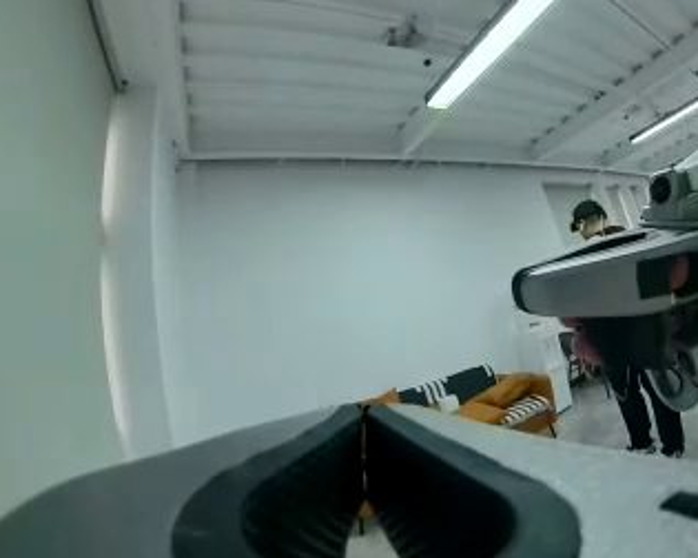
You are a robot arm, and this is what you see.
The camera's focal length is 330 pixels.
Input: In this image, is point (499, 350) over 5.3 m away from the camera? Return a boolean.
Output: False
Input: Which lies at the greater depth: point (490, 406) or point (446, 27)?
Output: Point (490, 406).
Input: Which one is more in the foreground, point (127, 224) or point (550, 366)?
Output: Point (127, 224).
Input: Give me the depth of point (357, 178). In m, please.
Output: 2.98 m.
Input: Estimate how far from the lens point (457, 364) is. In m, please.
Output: 2.91 m.
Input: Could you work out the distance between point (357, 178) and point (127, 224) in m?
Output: 2.08 m.
